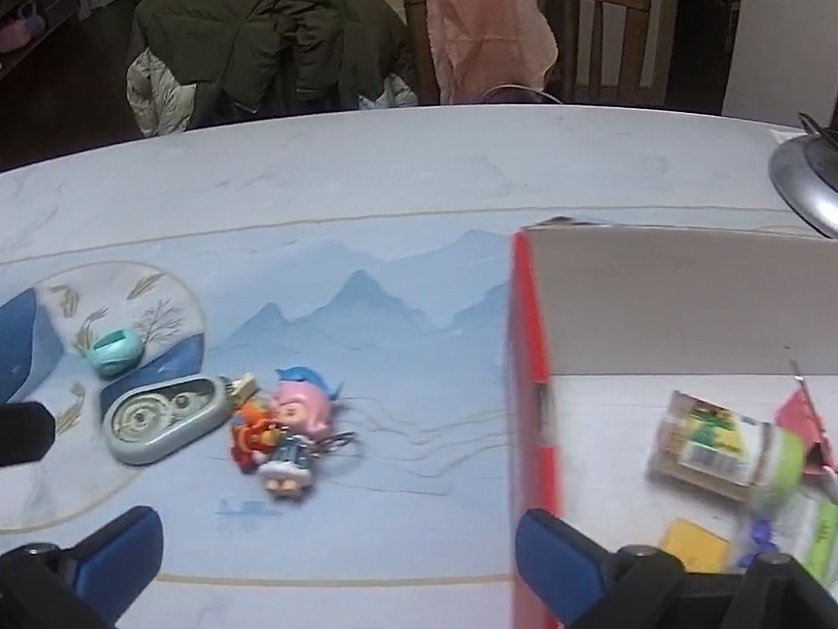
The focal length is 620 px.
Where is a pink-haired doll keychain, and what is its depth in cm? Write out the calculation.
Location: (302, 399)
Endpoints: (297, 498), (321, 376)
Span in the image = √((321 − 297)² + (498 − 376)²) = 124 px
True span ≈ 7.0 cm
Distance from the camera = focal length × true span / span in the image = 620 × 7.0 / 124 = 35.0 cm
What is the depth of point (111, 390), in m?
0.40
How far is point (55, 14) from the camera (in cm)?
330.5
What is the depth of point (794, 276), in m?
0.27
